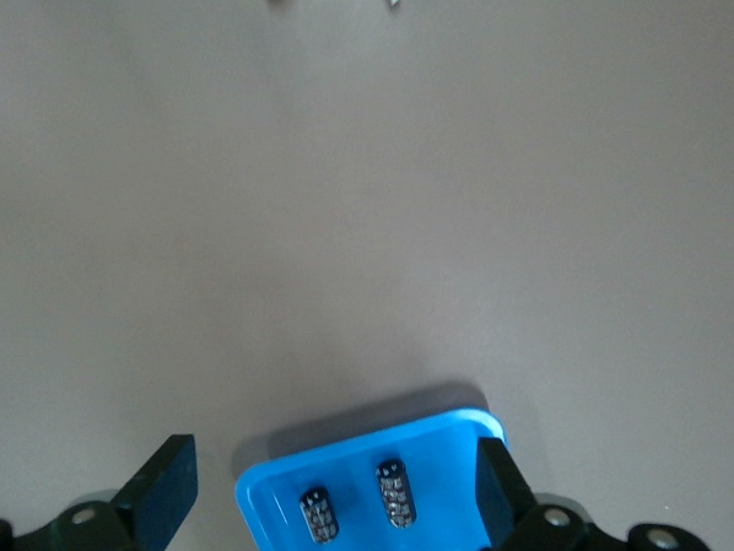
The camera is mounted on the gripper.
### Tell me if the capacitors @ 318,513 is nearer to the camera than 30 cm.
no

### Is the spot at pixel 233,336 less than 20 cm from the camera?
no

### How far is the spot at pixel 724,76 to the capacitors @ 318,513? Reply in plain English.
I'd say 52.5 cm.

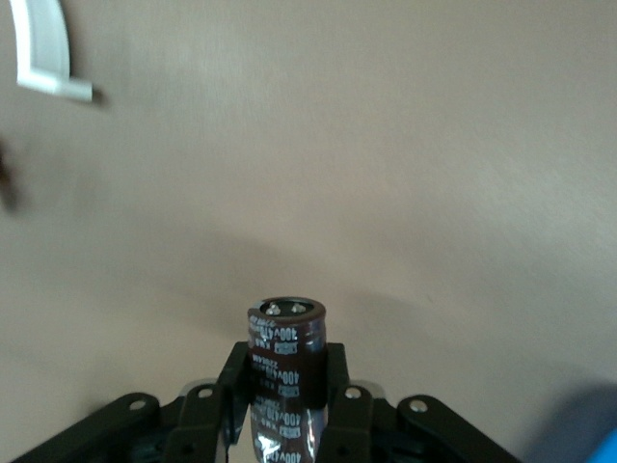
### Tell me if the dark cylindrical capacitor @ 284,361 is nearer to the camera than 20 cm.
yes

### Is the spot at pixel 79,402 less than 42 cm from the camera?
yes

### How far is the dark cylindrical capacitor @ 284,361 to the spot at pixel 308,86? Reply in plain English.
I'd say 14.4 cm.

